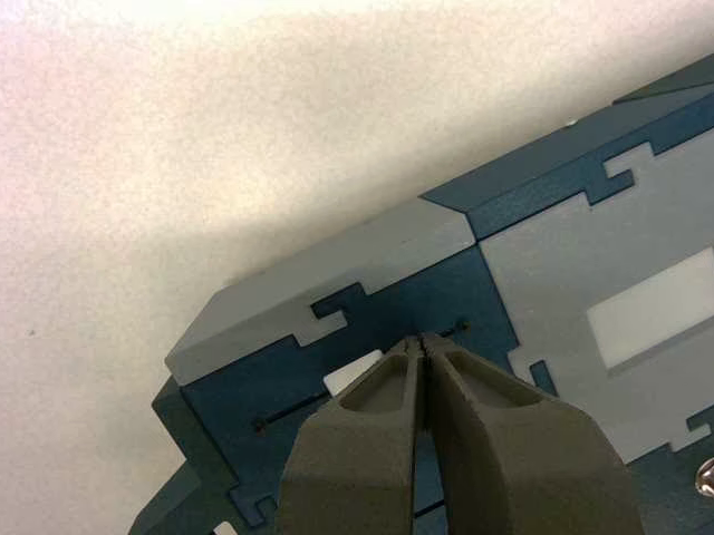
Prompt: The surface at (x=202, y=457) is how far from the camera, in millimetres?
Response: Approximately 151 mm

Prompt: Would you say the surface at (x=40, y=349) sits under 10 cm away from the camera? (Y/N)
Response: N

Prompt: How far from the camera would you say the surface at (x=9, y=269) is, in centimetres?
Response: Approximately 22.1 cm

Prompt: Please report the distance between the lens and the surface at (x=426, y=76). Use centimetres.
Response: Approximately 21.6 cm

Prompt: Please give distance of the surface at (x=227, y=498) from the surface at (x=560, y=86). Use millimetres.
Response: Approximately 220 mm

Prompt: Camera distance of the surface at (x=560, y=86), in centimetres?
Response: Approximately 22.1 cm

